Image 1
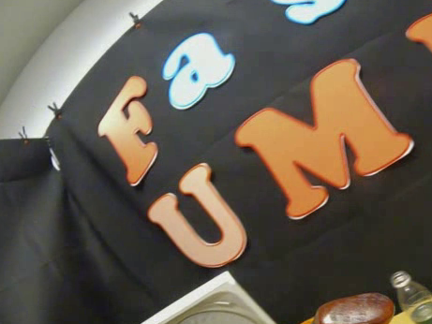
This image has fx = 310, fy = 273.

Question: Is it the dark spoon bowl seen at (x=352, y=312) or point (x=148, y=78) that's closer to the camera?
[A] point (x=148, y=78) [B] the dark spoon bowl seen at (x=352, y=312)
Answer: [B] the dark spoon bowl seen at (x=352, y=312)

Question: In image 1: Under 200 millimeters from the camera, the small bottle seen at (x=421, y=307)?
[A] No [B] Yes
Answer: [A] No

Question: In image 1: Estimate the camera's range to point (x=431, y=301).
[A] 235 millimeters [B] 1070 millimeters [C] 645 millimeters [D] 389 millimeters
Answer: [D] 389 millimeters

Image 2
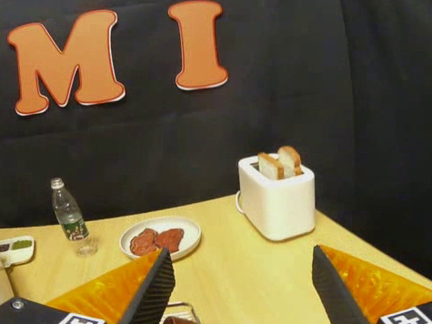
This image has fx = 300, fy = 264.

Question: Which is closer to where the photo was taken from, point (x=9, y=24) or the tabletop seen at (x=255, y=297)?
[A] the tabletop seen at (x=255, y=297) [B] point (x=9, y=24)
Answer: [A] the tabletop seen at (x=255, y=297)

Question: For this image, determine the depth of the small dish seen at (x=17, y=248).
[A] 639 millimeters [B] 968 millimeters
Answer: [A] 639 millimeters

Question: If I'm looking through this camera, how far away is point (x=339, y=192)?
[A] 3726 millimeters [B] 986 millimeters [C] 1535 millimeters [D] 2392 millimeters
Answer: [B] 986 millimeters

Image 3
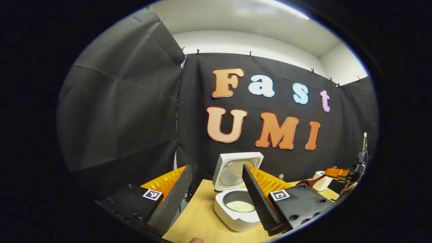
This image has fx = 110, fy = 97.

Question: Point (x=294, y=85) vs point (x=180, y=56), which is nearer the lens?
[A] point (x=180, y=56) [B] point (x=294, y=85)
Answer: [B] point (x=294, y=85)

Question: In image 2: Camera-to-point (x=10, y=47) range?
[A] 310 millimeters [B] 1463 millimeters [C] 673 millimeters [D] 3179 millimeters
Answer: [C] 673 millimeters

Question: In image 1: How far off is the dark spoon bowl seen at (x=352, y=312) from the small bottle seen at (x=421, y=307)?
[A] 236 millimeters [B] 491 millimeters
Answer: [B] 491 millimeters

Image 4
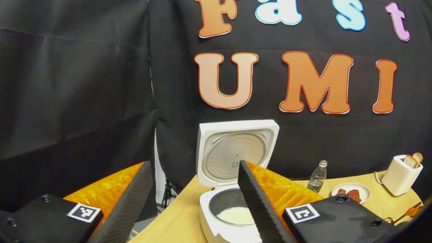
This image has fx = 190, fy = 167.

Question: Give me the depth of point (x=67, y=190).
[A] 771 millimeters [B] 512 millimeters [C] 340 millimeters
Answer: [B] 512 millimeters

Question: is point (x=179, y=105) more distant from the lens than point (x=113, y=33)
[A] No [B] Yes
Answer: [B] Yes

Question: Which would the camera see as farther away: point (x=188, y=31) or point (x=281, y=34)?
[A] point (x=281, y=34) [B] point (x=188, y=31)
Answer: [B] point (x=188, y=31)

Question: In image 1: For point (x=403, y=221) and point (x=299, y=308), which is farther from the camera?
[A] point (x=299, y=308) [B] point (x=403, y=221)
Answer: [A] point (x=299, y=308)

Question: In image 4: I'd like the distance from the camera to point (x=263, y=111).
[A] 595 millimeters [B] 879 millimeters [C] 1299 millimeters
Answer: [B] 879 millimeters

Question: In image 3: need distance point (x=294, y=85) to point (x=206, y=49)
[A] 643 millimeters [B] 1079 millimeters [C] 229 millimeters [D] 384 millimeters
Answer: [B] 1079 millimeters

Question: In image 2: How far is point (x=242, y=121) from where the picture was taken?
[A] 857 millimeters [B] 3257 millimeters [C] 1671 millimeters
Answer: [A] 857 millimeters

